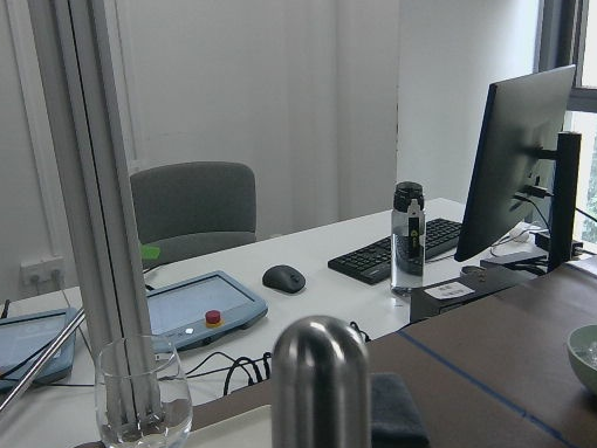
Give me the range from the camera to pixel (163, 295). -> Roughly 113.8cm.
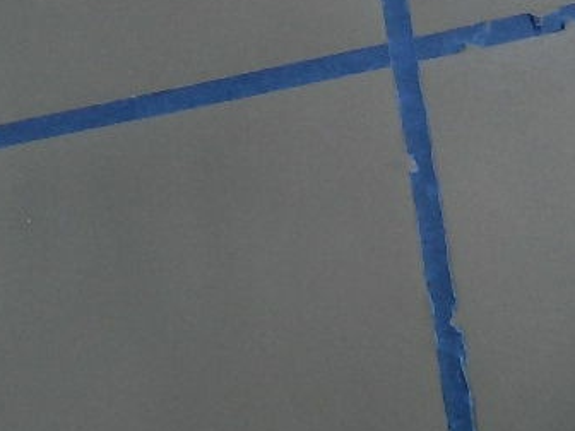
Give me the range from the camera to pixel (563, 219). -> Roughly 26.4cm.
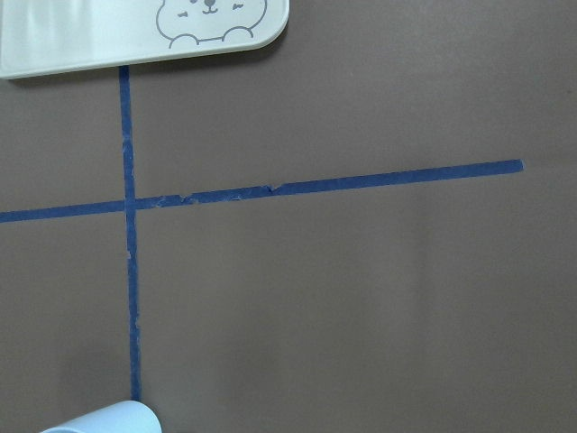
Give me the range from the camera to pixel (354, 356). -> Roughly 32.8cm.
